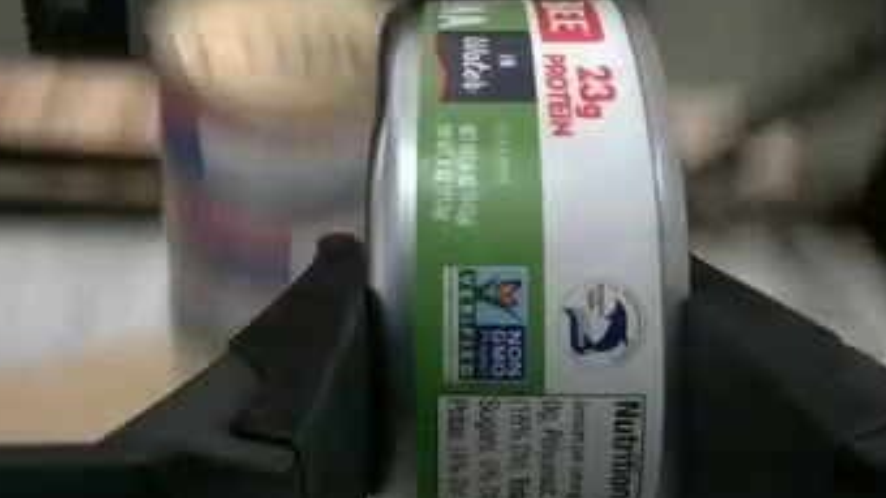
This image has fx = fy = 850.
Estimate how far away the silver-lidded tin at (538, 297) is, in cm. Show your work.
Actual size ≈ 3.1 cm
Endpoints: (376, 297), (684, 297)
Size in the image = 684 − 376 = 308 px
Depth = focal length × actual size ÷ size in the image = 850 × 3.1 ÷ 308 = 8.6 cm
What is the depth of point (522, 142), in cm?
8.9
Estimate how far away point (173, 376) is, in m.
0.43
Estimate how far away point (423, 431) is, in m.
0.08
